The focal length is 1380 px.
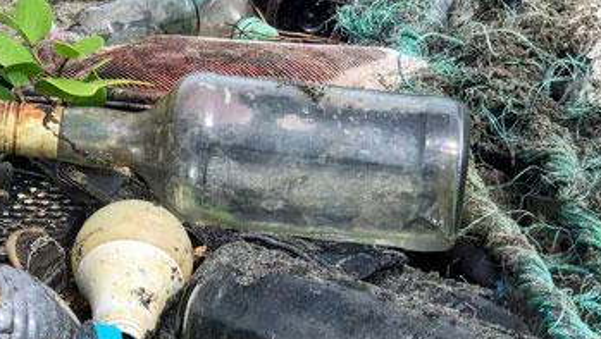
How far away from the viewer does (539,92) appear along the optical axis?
2798 mm

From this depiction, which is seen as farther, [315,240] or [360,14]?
[360,14]

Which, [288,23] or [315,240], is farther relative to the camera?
[288,23]

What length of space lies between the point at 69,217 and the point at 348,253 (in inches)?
22.4

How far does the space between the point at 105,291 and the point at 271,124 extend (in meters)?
0.49

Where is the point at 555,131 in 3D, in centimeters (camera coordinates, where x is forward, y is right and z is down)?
(276, 50, -7)

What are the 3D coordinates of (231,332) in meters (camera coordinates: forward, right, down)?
(2.31, -0.12, 0.27)

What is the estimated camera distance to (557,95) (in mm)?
2875

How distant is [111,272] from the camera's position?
236cm

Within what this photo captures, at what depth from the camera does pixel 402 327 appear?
226 centimetres

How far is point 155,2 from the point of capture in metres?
3.51

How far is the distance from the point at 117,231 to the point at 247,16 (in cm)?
125

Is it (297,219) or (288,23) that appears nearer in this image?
(297,219)

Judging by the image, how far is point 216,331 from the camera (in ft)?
7.61

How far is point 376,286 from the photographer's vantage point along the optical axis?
2394 millimetres

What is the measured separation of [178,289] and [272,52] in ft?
2.65

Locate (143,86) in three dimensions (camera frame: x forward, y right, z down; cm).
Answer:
(296, -34, -18)

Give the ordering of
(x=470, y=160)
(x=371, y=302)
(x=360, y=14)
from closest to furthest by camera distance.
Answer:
(x=371, y=302), (x=470, y=160), (x=360, y=14)

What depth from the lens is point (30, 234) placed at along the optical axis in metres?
2.55

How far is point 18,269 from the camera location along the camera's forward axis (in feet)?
7.76

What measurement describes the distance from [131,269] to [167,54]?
82 centimetres

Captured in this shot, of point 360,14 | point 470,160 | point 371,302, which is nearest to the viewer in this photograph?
point 371,302

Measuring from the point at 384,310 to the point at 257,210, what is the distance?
1.33ft
